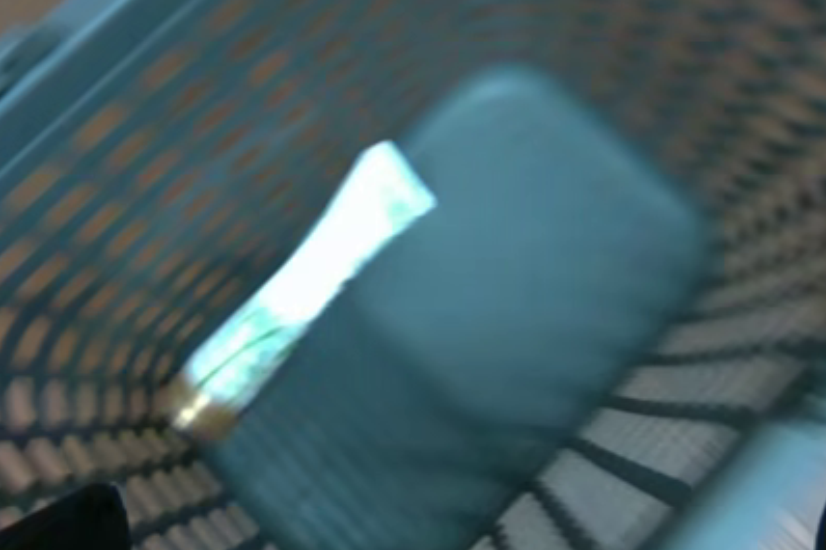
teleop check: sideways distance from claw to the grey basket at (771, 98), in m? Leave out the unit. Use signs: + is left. -0.159
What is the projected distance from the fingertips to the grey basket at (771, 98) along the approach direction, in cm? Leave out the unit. 28.2
